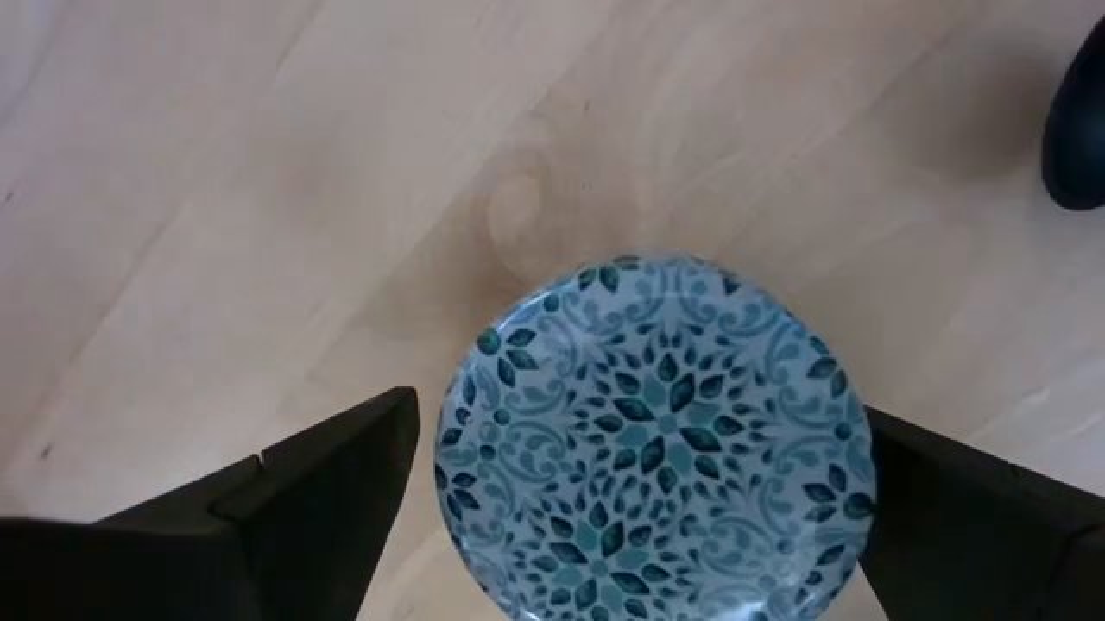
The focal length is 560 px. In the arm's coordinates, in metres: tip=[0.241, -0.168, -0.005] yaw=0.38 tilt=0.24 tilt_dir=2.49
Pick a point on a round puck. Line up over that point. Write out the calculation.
Round puck: pixel (656, 439)
Spot straight below the gripper: (609, 413)
Gap right in the image ≈ 0.008 m
Gap up in the image ≈ 0.004 m
Image right, in the arm's axes = (cos(yaw), sin(yaw)) = (cos(0.38), sin(0.38)) = (0.929, 0.371)
Image up, in the arm's axes = (-sin(yaw), cos(yaw)) = (-0.371, 0.929)
Move = gap right × image right + gap up × image up = 0.008 × (0.929, 0.371) + 0.004 × (-0.371, 0.929) = (0.006, 0.007) m
New position = tip + move = (0.241, -0.168) + (0.006, 0.007) = (0.247, -0.161) m
Length of the move = √(0.006² + 0.007²) = 0.009 m
Lined up already (within 0.02 m)? 0.009 < 0.02, so yes
